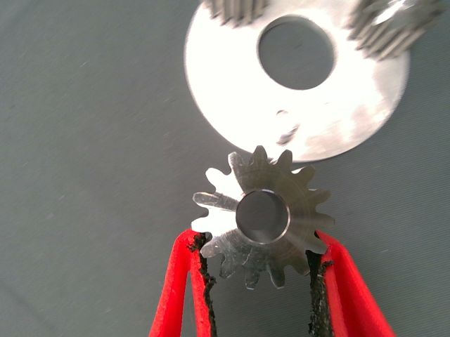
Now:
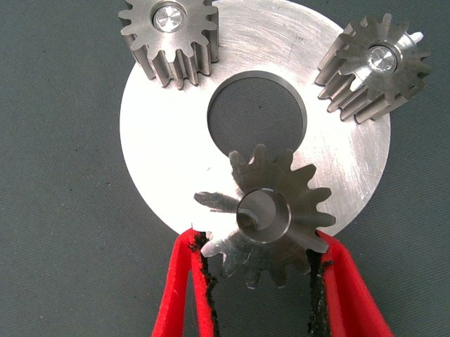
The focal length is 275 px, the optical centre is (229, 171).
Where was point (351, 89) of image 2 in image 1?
[377, 23]
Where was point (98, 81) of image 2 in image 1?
[168, 20]
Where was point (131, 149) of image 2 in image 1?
[196, 73]
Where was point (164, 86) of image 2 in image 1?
[223, 24]
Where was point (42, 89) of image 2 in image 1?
[124, 25]
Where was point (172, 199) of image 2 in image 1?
[227, 112]
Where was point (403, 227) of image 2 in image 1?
[413, 148]
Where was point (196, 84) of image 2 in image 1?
[249, 22]
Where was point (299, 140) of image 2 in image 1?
[330, 74]
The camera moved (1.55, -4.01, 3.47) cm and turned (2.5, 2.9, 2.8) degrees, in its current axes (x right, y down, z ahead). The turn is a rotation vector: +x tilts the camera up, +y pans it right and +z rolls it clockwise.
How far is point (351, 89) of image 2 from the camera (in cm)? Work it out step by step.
Match in image 1: (377, 23)
Lens distortion: small
Without the rotation = (377, 23) rotated by (-2.5, -2.9, -2.8) degrees = (350, 35)
Shift in y = 35 − 89 = -54 px
Pixels from centre = 35 − 171 = -136 px
Depth = (focal length × move down − pixels from centre × move ahead) / shift = (275 × (-4.01) − (-136) × 3.47) / (-54) = (-1102.75 − (-471.92)) / (-54) = -630.83 / (-54) = 11.7 cm
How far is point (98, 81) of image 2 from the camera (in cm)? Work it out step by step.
Match in image 1: (168, 20)
Lens distortion: small
Without the rotation = (168, 20) rotated by (-2.5, -2.9, -2.8) degrees = (148, 37)
Shift in x = 148 − 98 = 50 px
Pixels from centre = 148 − 229 = -81 px
Depth = (focal length × move right − pixels from centre × move ahead) / shift = (275 × 1.55 − (-81) × 3.47) / 50 = (426.25 − (-281.07)) / 50 = 707.32 / 50 = 14.1 cm
